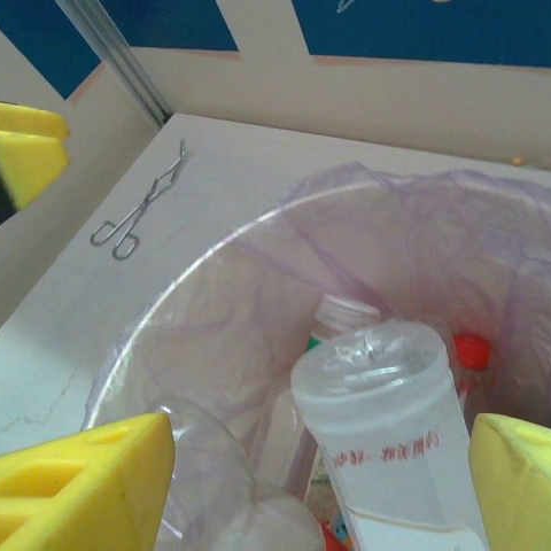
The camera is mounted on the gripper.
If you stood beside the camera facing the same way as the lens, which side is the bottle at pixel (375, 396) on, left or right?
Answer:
Right.
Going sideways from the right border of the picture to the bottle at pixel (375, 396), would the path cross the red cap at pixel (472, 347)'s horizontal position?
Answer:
Yes.
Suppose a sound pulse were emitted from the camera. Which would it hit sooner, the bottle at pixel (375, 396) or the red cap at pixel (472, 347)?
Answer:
The bottle.
